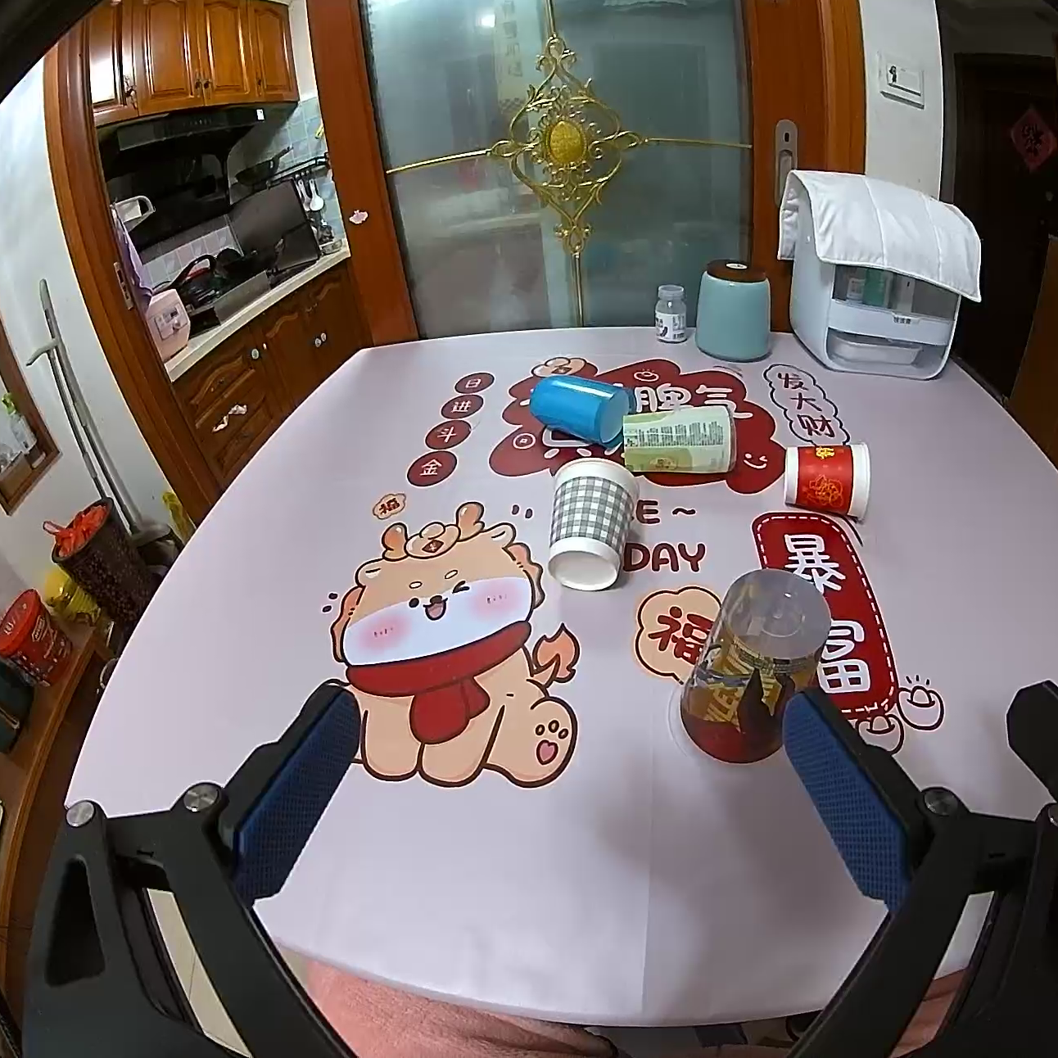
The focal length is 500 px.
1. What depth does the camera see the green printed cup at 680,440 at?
~45.2 centimeters
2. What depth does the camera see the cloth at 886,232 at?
~46.7 centimeters
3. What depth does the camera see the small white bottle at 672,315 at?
~70.0 centimeters
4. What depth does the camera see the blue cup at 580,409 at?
~50.6 centimeters
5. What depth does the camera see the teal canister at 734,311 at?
~62.0 centimeters
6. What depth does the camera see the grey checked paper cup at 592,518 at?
~37.3 centimeters
